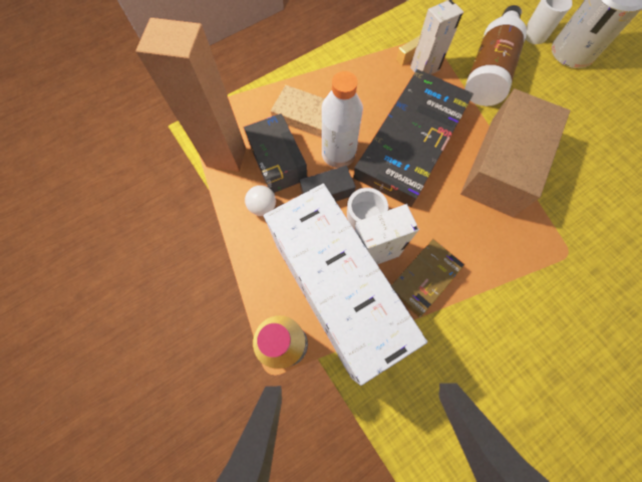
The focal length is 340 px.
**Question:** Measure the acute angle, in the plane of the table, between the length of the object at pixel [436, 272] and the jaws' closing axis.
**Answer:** 46 deg

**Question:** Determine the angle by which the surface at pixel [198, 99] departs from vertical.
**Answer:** 0 deg

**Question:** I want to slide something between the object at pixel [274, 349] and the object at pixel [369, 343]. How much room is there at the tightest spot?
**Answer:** 2.3cm

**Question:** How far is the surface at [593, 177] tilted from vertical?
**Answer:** 90 deg

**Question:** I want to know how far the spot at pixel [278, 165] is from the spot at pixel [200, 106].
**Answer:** 12.5cm

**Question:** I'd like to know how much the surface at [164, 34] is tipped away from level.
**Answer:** 0 deg

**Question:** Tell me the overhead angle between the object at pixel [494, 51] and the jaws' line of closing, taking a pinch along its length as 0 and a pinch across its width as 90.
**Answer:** 66 deg

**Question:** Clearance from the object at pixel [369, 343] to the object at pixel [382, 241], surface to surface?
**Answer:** 0.4cm

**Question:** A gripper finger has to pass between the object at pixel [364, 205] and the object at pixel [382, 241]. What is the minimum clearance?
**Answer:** 1.3cm

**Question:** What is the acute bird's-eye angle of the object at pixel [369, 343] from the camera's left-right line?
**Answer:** 60 deg

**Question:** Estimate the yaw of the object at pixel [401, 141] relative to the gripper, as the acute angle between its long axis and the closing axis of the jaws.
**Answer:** 59 deg

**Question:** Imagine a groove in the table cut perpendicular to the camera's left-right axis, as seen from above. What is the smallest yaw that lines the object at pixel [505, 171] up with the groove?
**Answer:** 28 deg

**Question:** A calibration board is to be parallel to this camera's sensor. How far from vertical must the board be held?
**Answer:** 71 deg

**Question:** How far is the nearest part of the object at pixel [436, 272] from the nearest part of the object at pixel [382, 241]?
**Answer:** 1.8cm

